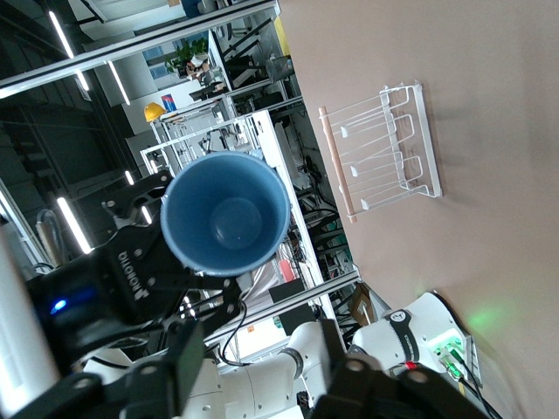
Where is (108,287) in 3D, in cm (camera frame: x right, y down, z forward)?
(-12.9, 5.7, 25.0)

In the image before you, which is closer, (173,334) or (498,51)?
(173,334)

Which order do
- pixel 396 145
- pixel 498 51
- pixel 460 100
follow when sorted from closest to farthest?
pixel 498 51
pixel 460 100
pixel 396 145

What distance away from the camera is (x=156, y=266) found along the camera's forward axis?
10.45 inches

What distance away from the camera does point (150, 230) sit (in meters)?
0.270

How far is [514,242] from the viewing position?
0.524 meters

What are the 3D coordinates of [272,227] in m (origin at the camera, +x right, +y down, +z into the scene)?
(-0.006, 0.011, 0.236)

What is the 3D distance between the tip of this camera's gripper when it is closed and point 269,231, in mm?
88

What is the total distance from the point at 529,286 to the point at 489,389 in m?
0.373

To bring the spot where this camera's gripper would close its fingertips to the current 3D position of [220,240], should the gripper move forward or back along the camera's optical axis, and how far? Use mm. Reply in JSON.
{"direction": "forward", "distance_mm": 80}

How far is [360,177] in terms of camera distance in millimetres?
971

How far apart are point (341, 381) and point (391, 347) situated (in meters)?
0.769

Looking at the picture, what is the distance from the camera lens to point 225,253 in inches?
9.18

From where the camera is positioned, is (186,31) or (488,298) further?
(186,31)

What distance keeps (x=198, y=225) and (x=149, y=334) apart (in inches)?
4.33

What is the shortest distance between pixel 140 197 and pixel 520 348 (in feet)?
2.237

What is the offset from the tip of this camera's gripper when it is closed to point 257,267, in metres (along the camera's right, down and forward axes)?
(-0.004, -0.025, 0.045)

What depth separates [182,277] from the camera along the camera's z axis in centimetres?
26.6

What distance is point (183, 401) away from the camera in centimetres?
12.6

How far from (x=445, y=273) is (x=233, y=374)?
512 mm

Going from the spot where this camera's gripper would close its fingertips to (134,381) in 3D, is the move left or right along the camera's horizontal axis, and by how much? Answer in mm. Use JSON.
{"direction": "left", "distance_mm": 37}

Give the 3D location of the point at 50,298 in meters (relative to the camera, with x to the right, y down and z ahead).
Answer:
(-0.168, 0.064, 0.243)

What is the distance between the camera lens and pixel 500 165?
497mm

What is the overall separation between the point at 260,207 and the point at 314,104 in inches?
41.70

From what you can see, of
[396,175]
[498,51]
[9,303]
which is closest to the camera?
[9,303]

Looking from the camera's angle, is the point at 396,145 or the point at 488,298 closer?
the point at 488,298

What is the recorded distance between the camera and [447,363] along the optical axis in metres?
0.767
